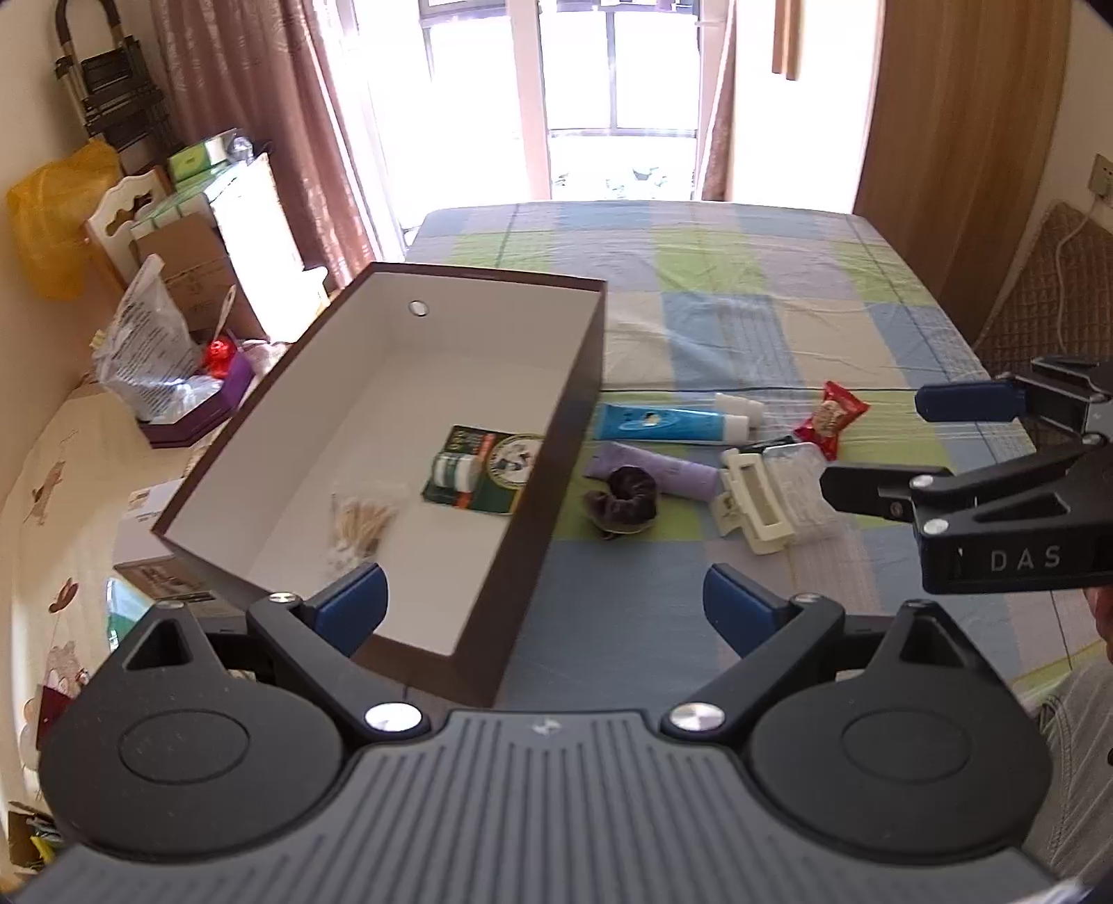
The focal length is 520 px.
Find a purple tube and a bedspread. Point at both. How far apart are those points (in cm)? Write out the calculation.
Purple tube: pixel (686, 477), depth ~ 41.1 cm
Bedspread: pixel (731, 293), depth ~ 61.6 cm
Gap in the image plane ~ 25.2 cm
Depth gap = 61.6 - 41.1 = 20.5 cm
Total distance = sqrt(gap in the image plane**2 + depth gap**2) = sqrt(25.2**2 + 20.5**2) = 32.5 cm
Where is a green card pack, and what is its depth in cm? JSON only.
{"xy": [484, 470], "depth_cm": 45.7}
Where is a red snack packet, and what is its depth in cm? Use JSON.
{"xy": [832, 418], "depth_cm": 43.4}
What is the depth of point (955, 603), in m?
0.32
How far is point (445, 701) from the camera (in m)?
0.32
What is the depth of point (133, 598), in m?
0.43
